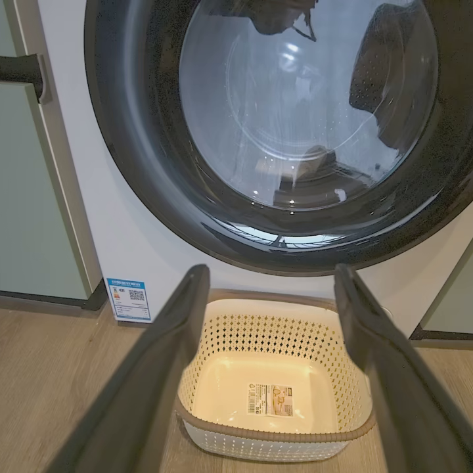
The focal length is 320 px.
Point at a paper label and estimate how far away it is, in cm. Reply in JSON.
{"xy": [270, 396], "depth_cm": 55.0}
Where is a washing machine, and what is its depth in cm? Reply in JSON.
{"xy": [299, 130], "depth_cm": 40.2}
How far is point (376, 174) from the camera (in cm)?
40.9
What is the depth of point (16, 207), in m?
0.460
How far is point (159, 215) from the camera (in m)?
0.425
